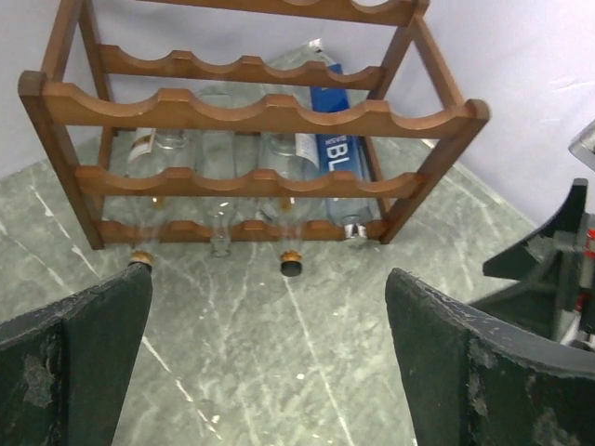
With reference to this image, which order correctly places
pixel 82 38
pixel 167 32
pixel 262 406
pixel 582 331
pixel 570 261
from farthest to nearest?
pixel 167 32
pixel 82 38
pixel 262 406
pixel 582 331
pixel 570 261

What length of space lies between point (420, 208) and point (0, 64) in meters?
0.623

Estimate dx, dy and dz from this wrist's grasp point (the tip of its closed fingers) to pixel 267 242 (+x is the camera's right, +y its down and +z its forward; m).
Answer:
(-0.033, 0.010, 0.438)

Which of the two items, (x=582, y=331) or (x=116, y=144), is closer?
(x=582, y=331)

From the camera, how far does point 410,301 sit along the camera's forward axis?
11.9cm

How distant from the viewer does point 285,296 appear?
549 mm

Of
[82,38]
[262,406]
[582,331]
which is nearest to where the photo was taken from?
[582,331]

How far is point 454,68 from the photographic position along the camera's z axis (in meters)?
0.716

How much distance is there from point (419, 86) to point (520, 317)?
592 millimetres

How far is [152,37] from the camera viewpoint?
0.578 metres

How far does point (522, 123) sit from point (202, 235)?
0.558 meters

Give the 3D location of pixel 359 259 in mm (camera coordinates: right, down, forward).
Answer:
(92, 55, 605)

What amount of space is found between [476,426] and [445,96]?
440mm

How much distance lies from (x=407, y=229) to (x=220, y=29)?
1.479ft

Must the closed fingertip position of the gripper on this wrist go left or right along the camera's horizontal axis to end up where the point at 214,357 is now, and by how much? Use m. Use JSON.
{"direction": "left", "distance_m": 0.091}

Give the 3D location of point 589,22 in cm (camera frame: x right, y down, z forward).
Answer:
(39.6, -27.1, 55.4)

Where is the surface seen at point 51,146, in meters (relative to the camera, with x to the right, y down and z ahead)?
(-0.226, -0.071, 0.359)

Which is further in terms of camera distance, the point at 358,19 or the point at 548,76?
the point at 548,76

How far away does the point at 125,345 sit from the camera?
0.402 ft

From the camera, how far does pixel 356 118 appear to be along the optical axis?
15.47 inches

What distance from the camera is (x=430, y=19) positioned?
69.9 cm

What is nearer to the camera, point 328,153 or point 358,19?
point 358,19

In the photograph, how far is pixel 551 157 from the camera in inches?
26.62

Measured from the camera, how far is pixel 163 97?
1.122 feet

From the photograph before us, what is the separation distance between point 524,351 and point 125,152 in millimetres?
626

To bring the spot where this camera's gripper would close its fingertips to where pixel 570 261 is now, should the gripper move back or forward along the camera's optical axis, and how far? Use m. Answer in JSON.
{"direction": "forward", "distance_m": 0.104}

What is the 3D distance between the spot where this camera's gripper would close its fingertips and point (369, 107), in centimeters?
28.5
